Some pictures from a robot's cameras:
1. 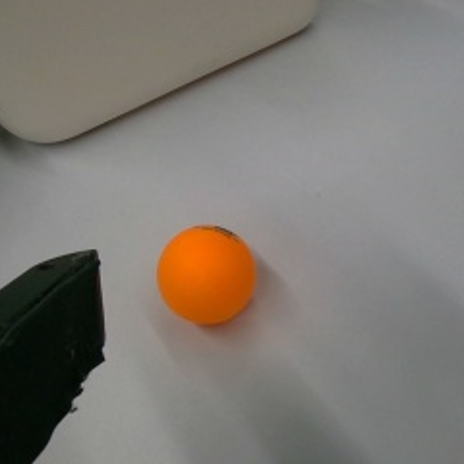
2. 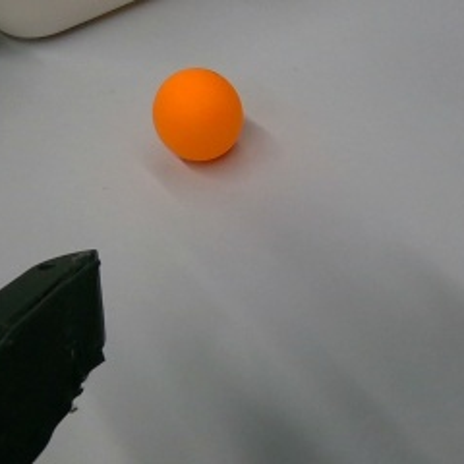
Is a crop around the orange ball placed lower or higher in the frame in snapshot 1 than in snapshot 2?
lower
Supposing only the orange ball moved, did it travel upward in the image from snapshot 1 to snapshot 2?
yes
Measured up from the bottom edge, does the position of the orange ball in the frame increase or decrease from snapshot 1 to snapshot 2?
increase
